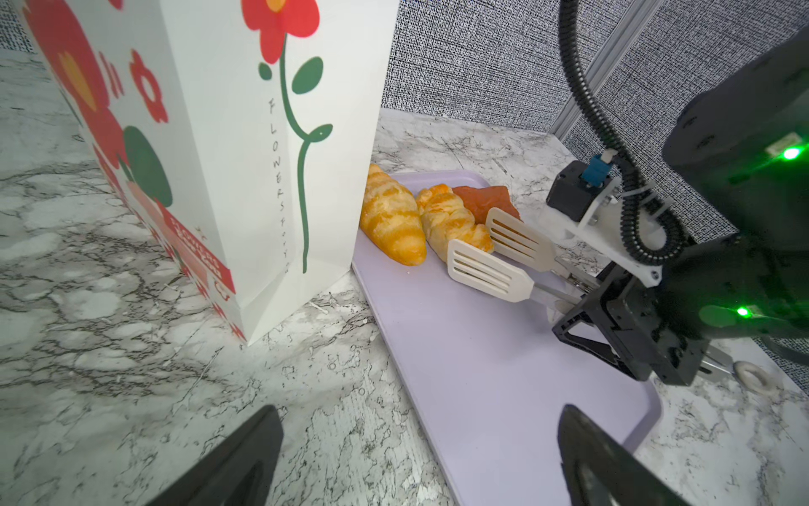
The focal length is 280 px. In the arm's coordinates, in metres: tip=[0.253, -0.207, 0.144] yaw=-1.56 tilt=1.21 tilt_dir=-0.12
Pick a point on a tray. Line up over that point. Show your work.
Tray: at (481, 372)
Going straight down, the gripper lands at: (348, 476)
Gap right in the picture ≈ 0.115 m
Gap up in the picture ≈ 0.077 m
Picture right, in the arm's axes = (cos(yaw), sin(yaw)) = (cos(-1.56), sin(-1.56)) = (0.011, -1.000)
Picture up, in the arm's axes = (-sin(yaw), cos(yaw)) = (1.000, 0.011)
Move = gap right * picture right + gap up * picture up = 0.115 * (0.011, -1.000) + 0.077 * (1.000, 0.011) = (0.078, -0.114) m
Target = tip + move = (0.253, -0.207) + (0.078, -0.114) = (0.331, -0.321) m
Distance to move = sqrt(0.078^2 + (-0.114)^2) = 0.138 m
Already lined up (within 0.02 m)? 0.138 >= 0.02, so no
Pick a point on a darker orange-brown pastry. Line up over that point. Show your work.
Darker orange-brown pastry: at (486, 199)
Going straight down, the gripper lands at: (348, 476)
Gap right in the picture ≈ 0.131 m
Gap up in the picture ≈ 0.273 m
Picture right, in the arm's axes = (cos(yaw), sin(yaw)) = (cos(-1.56), sin(-1.56)) = (0.011, -1.000)
Picture up, in the arm's axes = (-sin(yaw), cos(yaw)) = (1.000, 0.011)
Move = gap right * picture right + gap up * picture up = 0.131 * (0.011, -1.000) + 0.273 * (1.000, 0.011) = (0.274, -0.128) m
Target = tip + move = (0.253, -0.207) + (0.274, -0.128) = (0.527, -0.335) m
Distance to move = sqrt(0.274^2 + (-0.128)^2) = 0.302 m
Already lined up (within 0.02 m)? 0.302 >= 0.02, so no
